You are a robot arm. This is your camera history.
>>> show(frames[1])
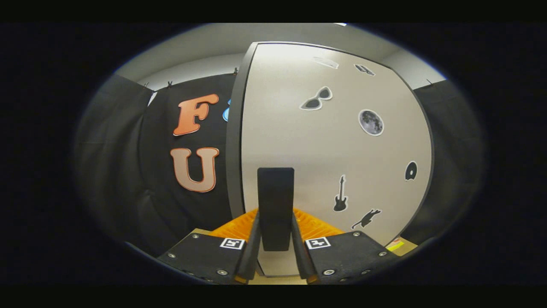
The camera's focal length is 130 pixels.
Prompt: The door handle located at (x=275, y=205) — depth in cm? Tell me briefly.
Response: That's 11.5 centimetres.

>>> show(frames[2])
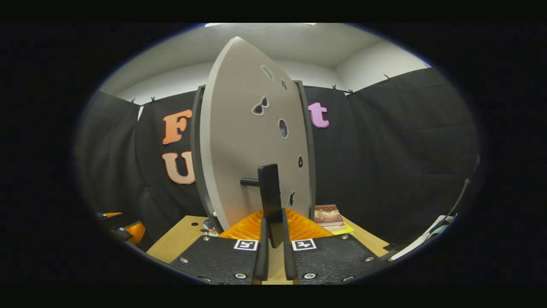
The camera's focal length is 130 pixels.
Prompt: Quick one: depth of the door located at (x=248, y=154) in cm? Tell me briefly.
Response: Looks like 15.8 centimetres.

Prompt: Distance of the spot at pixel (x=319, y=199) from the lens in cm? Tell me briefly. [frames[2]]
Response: Estimated at 101.2 centimetres.

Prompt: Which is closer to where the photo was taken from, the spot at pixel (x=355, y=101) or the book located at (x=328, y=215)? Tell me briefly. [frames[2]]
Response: The book located at (x=328, y=215), I think.

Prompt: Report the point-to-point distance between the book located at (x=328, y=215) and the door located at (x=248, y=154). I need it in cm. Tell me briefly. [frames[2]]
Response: Roughly 66.9 centimetres.

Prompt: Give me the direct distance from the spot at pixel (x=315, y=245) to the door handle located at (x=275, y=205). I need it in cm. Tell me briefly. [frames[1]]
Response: They're about 6.0 centimetres apart.

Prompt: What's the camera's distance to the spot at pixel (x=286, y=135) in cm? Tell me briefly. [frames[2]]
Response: 26.2 centimetres.

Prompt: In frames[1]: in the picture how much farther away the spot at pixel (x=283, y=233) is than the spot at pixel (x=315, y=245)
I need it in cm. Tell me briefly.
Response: It's 5.3 centimetres farther away.

